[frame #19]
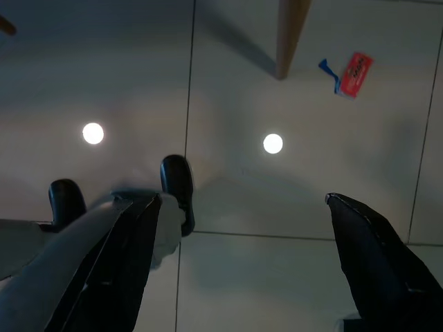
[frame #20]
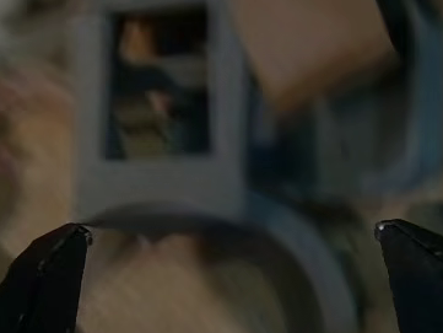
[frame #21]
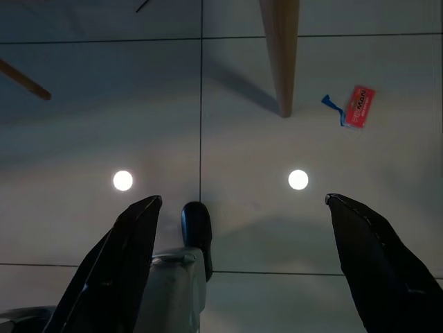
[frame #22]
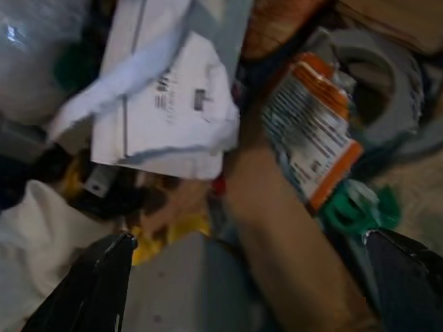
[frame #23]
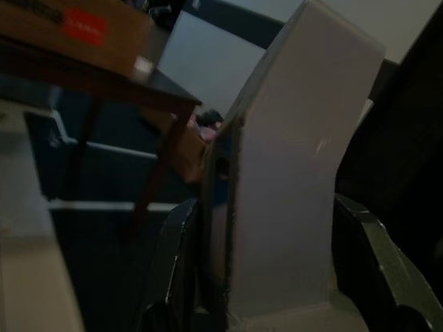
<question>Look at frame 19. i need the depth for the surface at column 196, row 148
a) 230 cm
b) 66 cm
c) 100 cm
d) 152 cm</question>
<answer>b</answer>
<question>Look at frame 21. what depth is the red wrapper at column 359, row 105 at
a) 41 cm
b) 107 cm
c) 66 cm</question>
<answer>c</answer>
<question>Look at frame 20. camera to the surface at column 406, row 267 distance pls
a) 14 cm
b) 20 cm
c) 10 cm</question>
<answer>c</answer>
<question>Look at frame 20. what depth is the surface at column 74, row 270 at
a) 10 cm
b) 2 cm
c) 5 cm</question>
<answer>a</answer>
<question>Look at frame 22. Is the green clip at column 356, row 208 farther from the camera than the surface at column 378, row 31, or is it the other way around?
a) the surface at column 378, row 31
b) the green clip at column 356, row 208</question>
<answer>a</answer>
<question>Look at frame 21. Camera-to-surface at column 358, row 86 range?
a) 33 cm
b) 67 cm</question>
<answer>b</answer>
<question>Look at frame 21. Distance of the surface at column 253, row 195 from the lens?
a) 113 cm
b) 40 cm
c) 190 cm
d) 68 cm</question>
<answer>d</answer>
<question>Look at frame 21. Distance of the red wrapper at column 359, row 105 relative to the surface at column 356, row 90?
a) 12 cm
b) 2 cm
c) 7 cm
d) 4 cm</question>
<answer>d</answer>
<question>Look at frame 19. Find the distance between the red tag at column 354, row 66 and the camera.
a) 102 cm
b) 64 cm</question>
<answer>b</answer>
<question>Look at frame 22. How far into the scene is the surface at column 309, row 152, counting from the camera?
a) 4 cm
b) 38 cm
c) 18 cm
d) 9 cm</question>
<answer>c</answer>
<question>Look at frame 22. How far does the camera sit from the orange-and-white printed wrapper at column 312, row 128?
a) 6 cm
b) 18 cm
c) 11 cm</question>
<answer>b</answer>
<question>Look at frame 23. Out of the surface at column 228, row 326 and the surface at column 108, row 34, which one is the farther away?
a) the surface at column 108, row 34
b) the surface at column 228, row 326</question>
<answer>a</answer>
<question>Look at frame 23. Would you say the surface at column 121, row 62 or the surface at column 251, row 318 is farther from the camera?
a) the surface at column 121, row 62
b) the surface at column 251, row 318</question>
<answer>a</answer>
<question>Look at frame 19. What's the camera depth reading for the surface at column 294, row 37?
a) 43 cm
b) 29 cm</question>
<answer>a</answer>
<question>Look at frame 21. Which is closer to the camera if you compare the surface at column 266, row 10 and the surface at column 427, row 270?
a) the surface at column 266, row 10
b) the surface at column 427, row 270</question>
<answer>b</answer>
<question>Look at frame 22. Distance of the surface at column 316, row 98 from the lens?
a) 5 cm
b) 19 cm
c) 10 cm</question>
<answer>b</answer>
